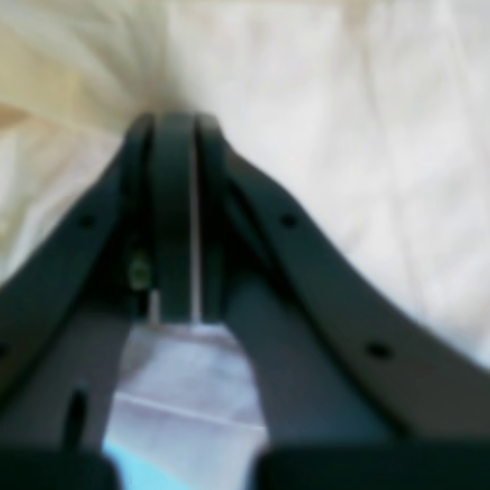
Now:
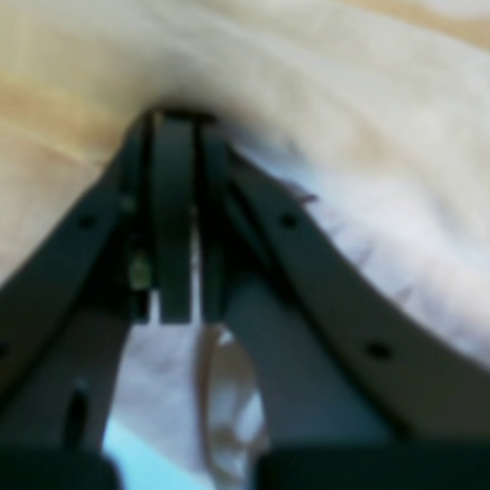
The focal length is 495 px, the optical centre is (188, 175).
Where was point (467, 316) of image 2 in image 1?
[429, 307]
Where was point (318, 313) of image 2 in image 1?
on the gripper
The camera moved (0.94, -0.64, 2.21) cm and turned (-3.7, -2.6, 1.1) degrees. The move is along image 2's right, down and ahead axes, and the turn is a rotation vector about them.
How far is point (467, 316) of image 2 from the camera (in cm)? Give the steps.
Match in image 1: (429, 307)
Lens distortion: small
Corrected for the turn = (429, 307) rotated by (3.7, 2.6, -1.1) degrees = (456, 271)
Shift in y = 271 − 316 = -45 px
Pixels from centre = 271 − 175 = 96 px
Depth = (focal length × move down − pixels from centre × move ahead) ÷ shift = (495 × (-0.64) − 96 × 2.21) ÷ (-45) = (-316.8 − 212.16) ÷ (-45) = -528.96 ÷ (-45) = 11.8 cm
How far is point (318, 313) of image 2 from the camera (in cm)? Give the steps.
Match in image 1: it moves with the camera, so can't triangulate
Estimated depth ≈ 6.5 cm
